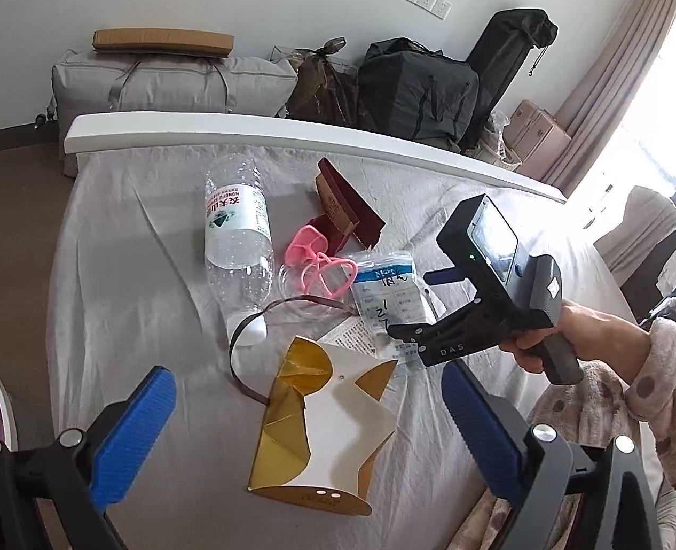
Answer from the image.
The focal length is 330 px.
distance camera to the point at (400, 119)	43.9 inches
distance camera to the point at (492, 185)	29.7 inches
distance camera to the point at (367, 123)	45.4 inches
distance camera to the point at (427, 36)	42.4 inches
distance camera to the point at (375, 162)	21.4 inches
